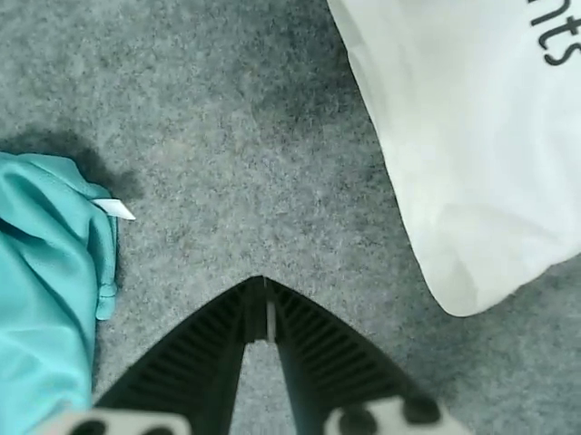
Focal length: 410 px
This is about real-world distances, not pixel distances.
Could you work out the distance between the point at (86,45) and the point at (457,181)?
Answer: I get 15.8 centimeters.
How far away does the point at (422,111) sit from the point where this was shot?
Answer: The depth is 16.3 centimeters.
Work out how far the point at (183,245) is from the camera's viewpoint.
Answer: About 19.3 centimeters.
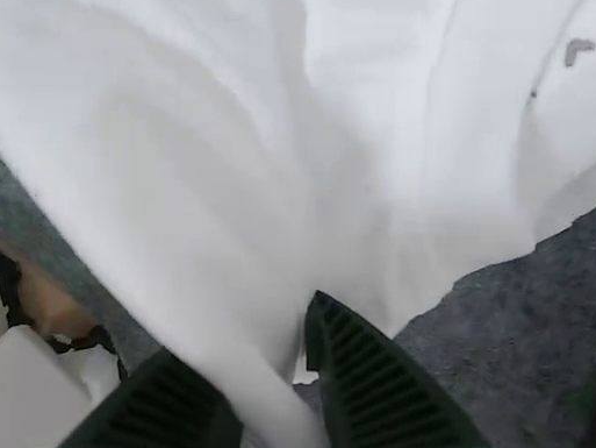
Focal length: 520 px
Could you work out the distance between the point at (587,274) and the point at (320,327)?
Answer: I get 8.6 centimeters.
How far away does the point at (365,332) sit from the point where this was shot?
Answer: The depth is 11.2 centimeters.
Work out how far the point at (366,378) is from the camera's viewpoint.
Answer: About 9.9 centimeters.
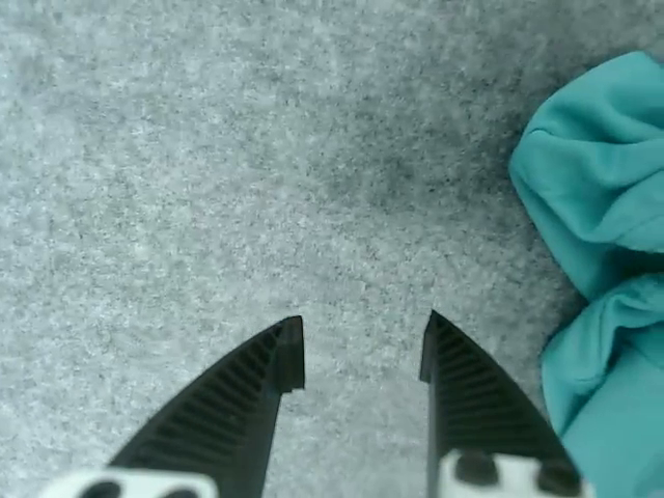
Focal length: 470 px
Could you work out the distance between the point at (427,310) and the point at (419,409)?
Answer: I get 4.5 centimeters.
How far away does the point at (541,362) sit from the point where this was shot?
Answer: The depth is 18.5 centimeters.
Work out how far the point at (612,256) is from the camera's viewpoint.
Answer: About 16.5 centimeters.
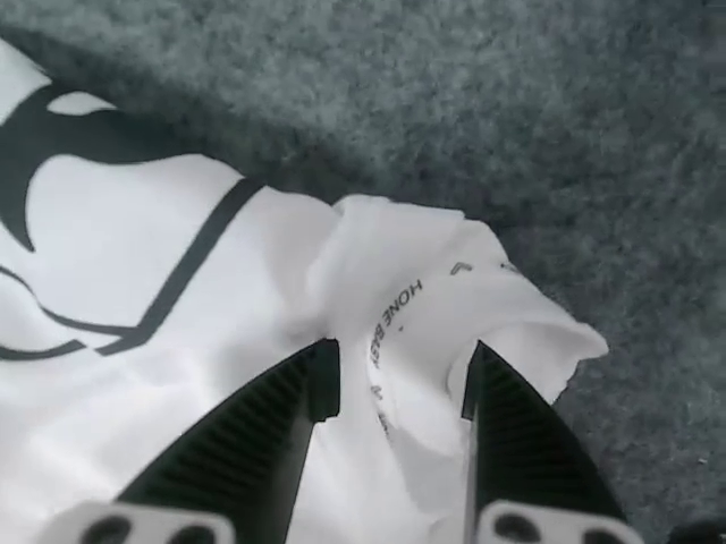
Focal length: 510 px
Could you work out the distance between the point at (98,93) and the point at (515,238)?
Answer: I get 11.4 centimeters.
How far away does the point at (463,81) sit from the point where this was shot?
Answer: The depth is 12.5 centimeters.
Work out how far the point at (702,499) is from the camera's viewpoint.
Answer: About 17.4 centimeters.
